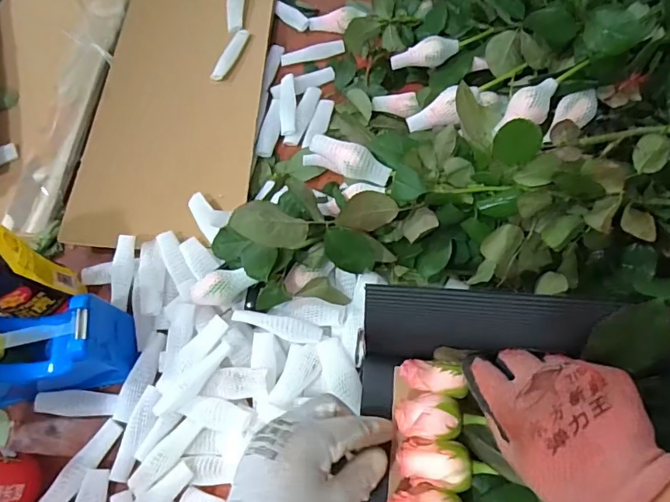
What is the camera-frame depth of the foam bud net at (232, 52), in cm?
64.8
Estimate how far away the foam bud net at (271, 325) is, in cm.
44.7
